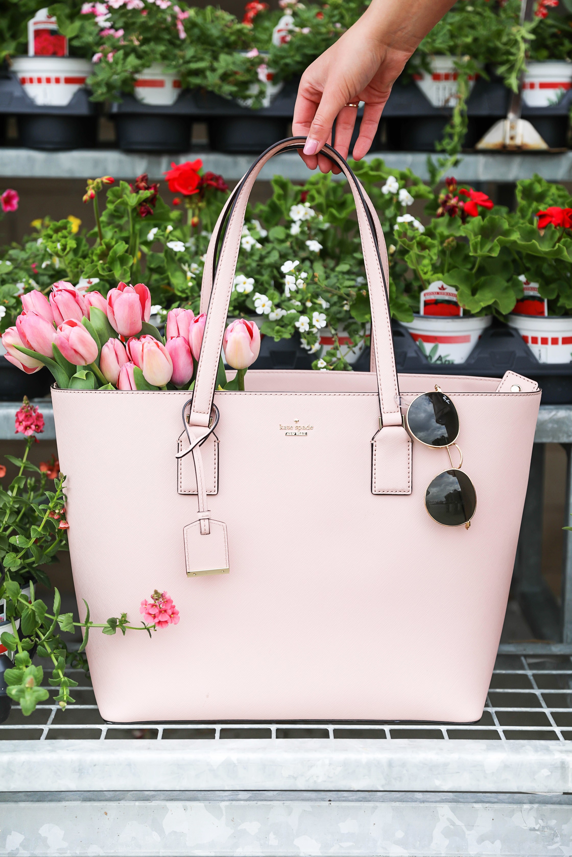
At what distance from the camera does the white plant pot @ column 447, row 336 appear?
46 in
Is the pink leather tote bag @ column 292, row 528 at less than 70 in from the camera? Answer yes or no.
Yes
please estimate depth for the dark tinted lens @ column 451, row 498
36 in
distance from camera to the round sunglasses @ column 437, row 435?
36 in
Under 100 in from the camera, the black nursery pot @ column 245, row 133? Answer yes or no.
Yes
